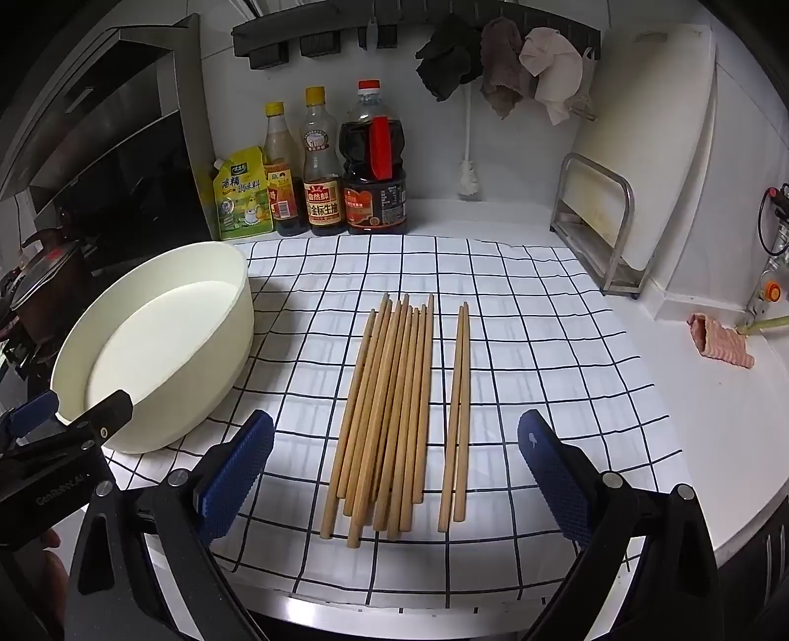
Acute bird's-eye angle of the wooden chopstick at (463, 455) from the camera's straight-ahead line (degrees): 11 degrees
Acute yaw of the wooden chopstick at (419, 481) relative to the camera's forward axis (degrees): 8 degrees
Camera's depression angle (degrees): 41 degrees
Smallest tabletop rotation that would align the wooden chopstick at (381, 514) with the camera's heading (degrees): 10 degrees
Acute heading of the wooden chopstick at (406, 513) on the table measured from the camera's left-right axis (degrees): 84 degrees
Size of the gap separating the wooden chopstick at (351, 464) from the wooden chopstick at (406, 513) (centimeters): 3 centimetres
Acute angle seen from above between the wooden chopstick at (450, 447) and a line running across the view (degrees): 79 degrees
